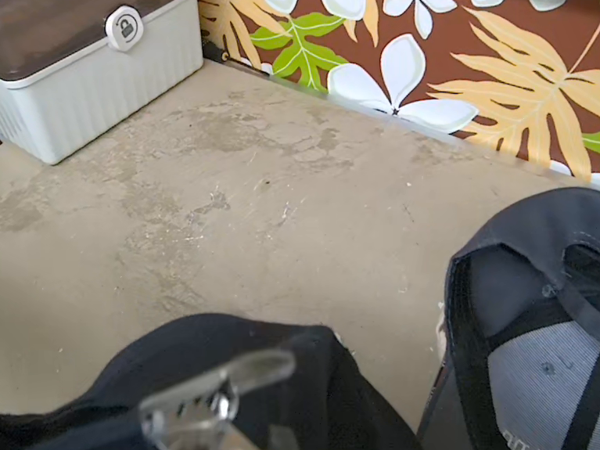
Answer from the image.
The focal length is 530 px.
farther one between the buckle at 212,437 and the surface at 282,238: the surface at 282,238
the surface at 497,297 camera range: 15 in
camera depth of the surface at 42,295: 21 in
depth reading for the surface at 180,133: 29 in
